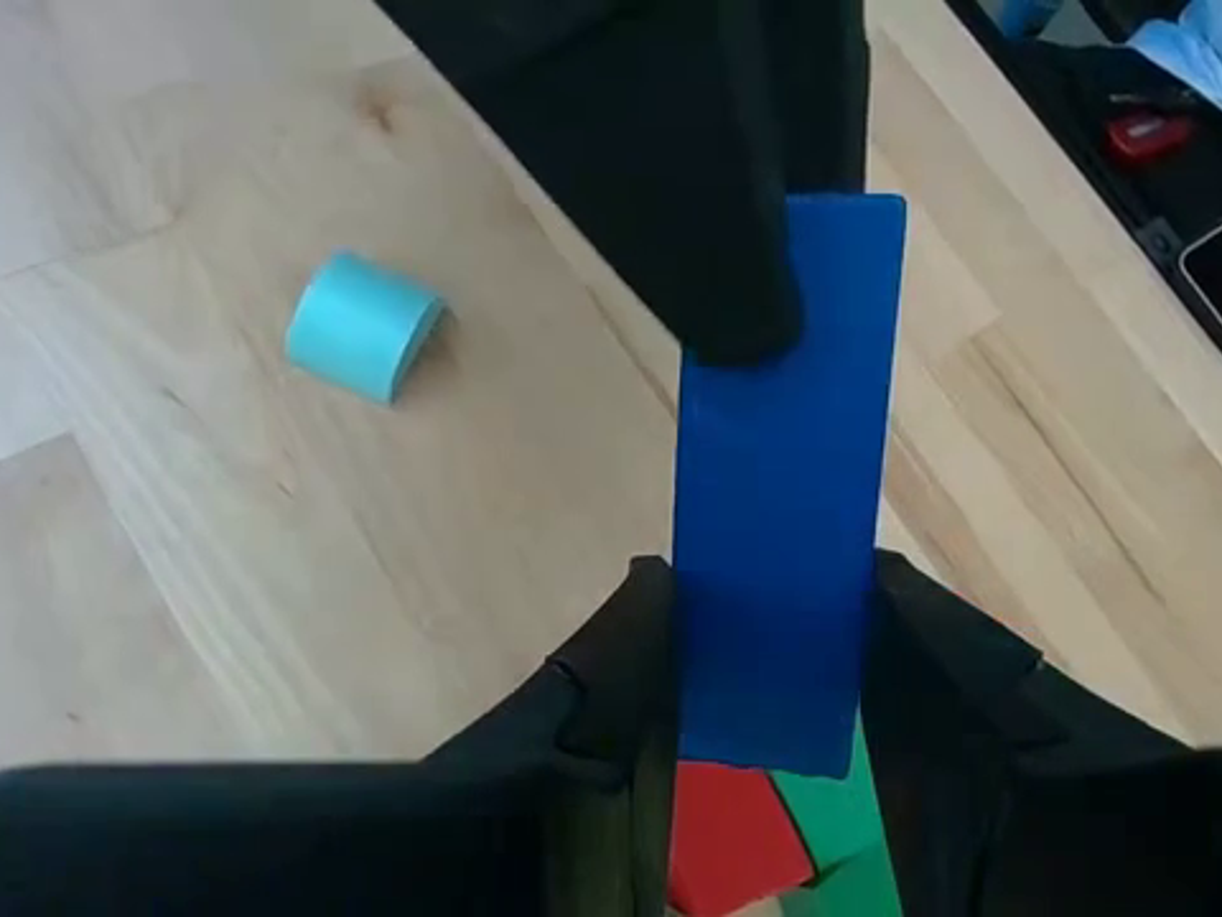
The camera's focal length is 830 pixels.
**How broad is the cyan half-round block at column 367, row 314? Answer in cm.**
3.2 centimeters.

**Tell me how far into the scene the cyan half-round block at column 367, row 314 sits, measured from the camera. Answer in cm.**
21.6 centimeters.

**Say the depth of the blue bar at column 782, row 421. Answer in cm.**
9.5 centimeters.

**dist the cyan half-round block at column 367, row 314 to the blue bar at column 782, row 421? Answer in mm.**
158 millimeters.

